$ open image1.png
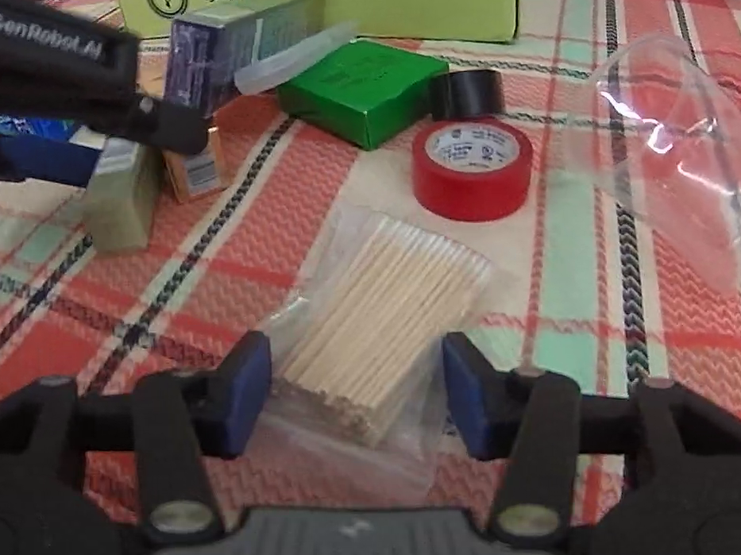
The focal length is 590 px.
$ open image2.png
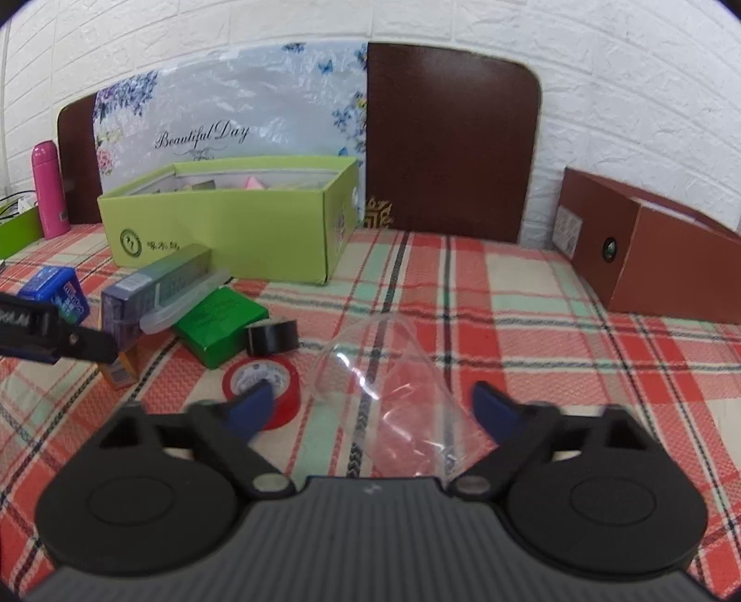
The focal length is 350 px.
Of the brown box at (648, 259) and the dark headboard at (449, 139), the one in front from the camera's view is the brown box.
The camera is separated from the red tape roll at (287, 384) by 19 centimeters.
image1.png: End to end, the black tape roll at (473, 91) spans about 3 centimeters.
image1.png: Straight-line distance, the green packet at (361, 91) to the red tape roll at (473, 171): 8 centimeters.
